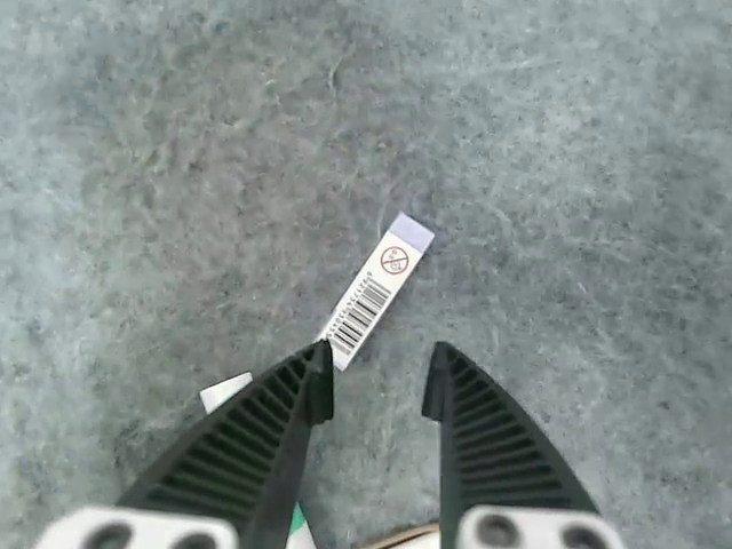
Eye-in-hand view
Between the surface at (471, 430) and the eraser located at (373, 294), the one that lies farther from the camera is the eraser located at (373, 294).
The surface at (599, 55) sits 201 mm from the camera.
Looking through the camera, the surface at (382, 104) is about 211 mm away.
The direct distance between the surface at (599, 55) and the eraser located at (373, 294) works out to 128 mm.
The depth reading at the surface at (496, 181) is 201 mm.
